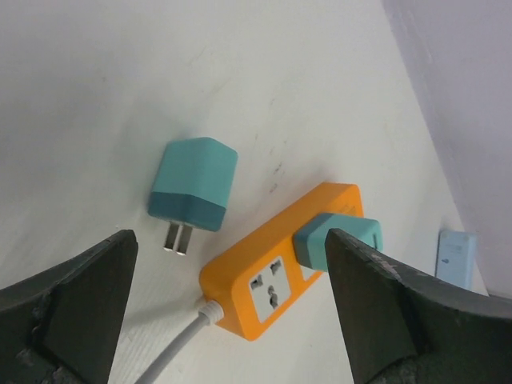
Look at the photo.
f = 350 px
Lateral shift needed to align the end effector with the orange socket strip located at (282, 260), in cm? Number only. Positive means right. +3
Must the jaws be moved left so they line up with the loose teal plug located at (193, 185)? yes
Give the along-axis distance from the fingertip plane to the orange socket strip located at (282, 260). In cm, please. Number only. 3
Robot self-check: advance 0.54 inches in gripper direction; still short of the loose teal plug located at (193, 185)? yes
